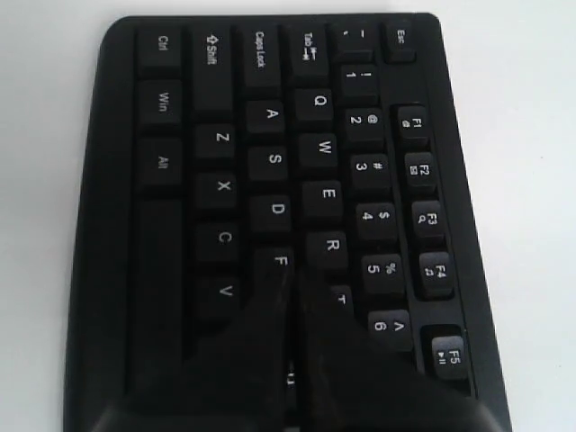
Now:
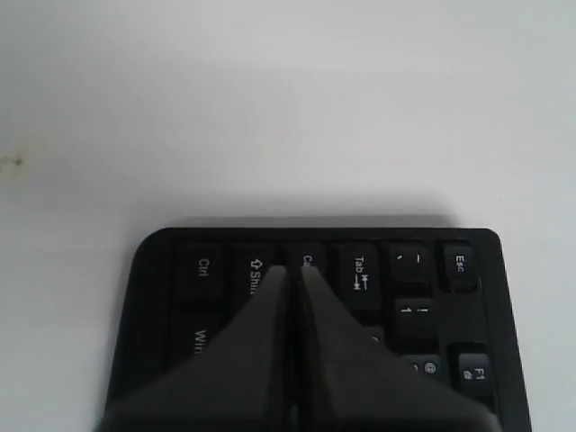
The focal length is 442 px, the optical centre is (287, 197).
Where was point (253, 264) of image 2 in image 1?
[209, 39]
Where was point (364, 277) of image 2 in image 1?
[313, 50]
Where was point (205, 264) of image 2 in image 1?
[164, 40]
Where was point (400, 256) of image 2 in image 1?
[346, 32]
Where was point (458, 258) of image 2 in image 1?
[399, 32]
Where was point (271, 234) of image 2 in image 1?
[226, 20]
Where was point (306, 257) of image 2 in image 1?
[258, 34]
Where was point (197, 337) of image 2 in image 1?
[160, 99]
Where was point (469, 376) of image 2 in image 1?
[407, 125]
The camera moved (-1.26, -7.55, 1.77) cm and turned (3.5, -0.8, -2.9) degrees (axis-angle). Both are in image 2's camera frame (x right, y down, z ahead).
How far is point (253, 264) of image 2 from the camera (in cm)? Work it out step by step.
Match in image 1: (209, 39)
Lens distortion: small
Corrected for the turn = (209, 39) rotated by (-3.5, 0.8, 2.9) degrees = (224, 66)
Parallax in y = 66 − 264 = -198 px
Pixels from centre = 66 − 197 = -131 px
Depth = (focal length × move down − pixels from centre × move ahead) / parallax = (442 × (-7.55) − (-131) × 1.77) / (-198) = (-3337.1 − (-231.87)) / (-198) = -3105.23 / (-198) = 15.7 cm
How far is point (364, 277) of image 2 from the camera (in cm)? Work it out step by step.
Match in image 1: (313, 50)
Lens distortion: small
Corrected for the turn = (313, 50) rotated by (-3.5, 0.8, 2.9) degrees = (325, 81)
Parallax in y = 81 − 277 = -196 px
Pixels from centre = 81 − 197 = -116 px
Depth = (focal length × move down − pixels from centre × move ahead) / parallax = (442 × (-7.55) − (-116) × 1.77) / (-196) = (-3337.1 − (-205.32)) / (-196) = -3131.78 / (-196) = 16.0 cm
